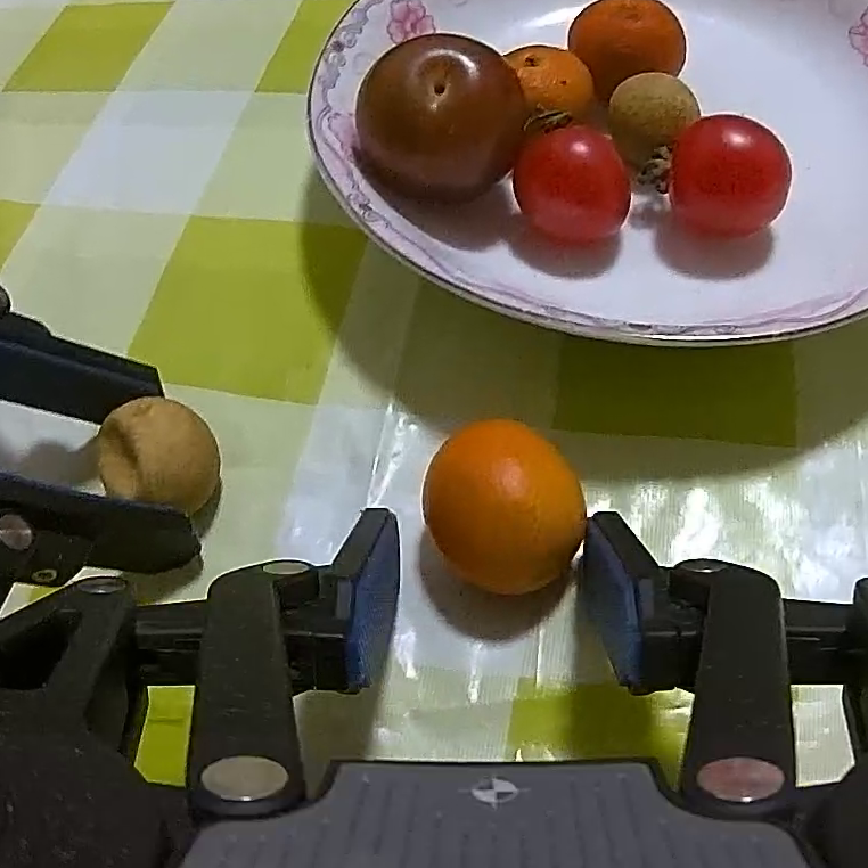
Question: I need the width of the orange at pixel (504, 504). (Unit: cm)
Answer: 2.9 centimeters.

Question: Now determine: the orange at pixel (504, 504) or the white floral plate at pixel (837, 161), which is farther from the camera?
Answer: The white floral plate.

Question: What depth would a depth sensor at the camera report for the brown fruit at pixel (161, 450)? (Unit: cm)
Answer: 16.3 centimeters.

